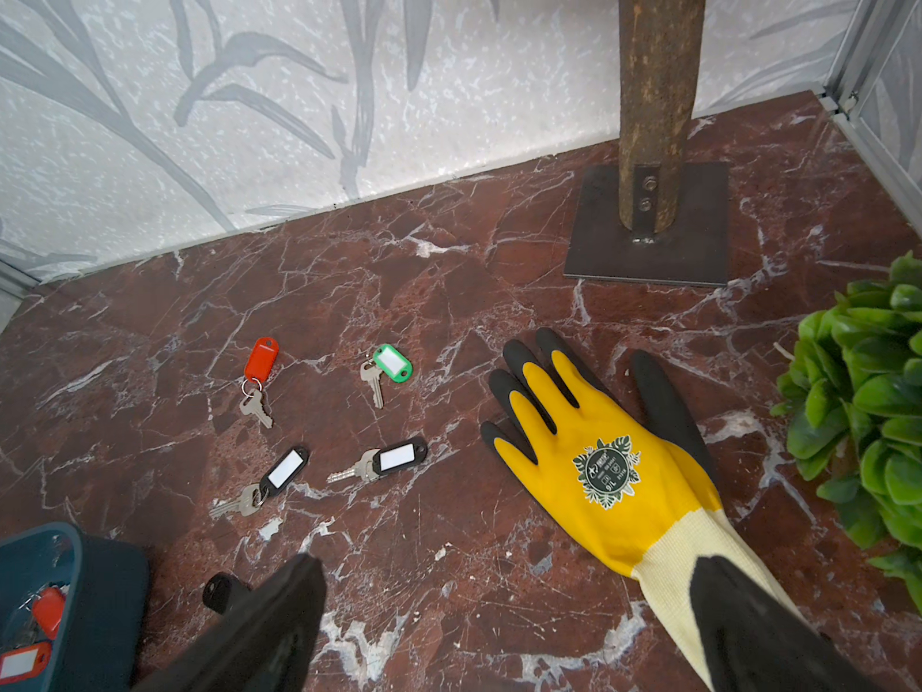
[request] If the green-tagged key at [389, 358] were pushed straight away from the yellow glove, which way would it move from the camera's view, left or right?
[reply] Left
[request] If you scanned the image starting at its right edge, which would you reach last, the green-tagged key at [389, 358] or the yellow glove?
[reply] The green-tagged key
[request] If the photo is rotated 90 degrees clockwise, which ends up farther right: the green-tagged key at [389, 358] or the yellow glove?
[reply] The green-tagged key
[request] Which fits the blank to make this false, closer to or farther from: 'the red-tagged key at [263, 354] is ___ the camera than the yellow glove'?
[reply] Closer to
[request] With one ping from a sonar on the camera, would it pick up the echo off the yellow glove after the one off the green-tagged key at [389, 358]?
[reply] No
